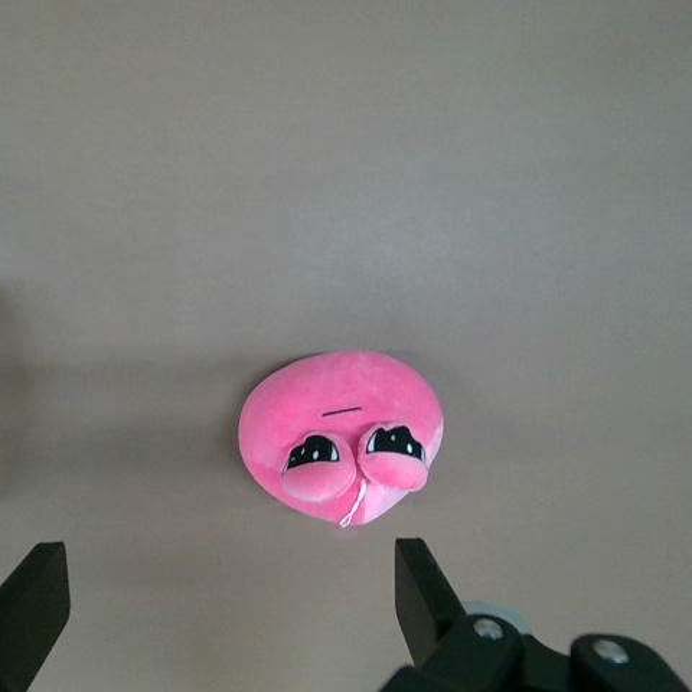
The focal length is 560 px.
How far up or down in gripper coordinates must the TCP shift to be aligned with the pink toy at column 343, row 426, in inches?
It's 1.6 in down.
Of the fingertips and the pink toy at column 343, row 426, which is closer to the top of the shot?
The pink toy at column 343, row 426 is nearer the top of the shot than the fingertips.
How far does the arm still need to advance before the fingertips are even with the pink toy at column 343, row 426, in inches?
That'd be 11.7 in.
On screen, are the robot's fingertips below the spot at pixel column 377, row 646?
No.
